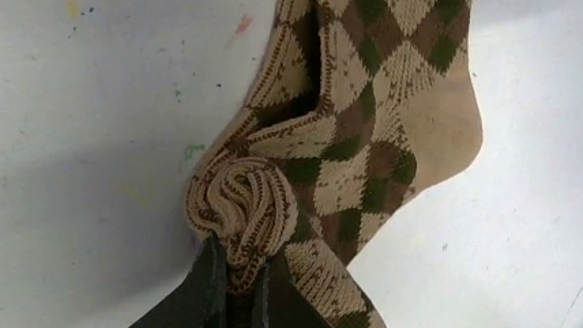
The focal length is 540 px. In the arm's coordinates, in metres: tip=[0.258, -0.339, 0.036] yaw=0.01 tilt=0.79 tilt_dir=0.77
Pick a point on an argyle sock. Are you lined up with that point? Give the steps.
Argyle sock: at (357, 117)
Spot straight below the gripper: (205, 221)
Error right in the picture ~ 0.051 m
Error up in the picture ~ 0.029 m
Picture right, in the arm's axes = (cos(yaw), sin(yaw)) = (cos(0.01), sin(0.01)) = (1.000, 0.010)
Picture up, in the arm's axes = (-sin(yaw), cos(yaw)) = (-0.010, 1.000)
Move = error right * picture right + error up * picture up = 0.051 * (1.000, 0.010) + 0.029 * (-0.010, 1.000) = (0.051, 0.030) m
Goal = tip + move = (0.258, -0.339) + (0.051, 0.030) = (0.309, -0.309) m
Length of the move = sqrt(0.051**2 + 0.030**2) = 0.059 m
Lined up (within 0.02 m)? 0.059 >= 0.02, so no
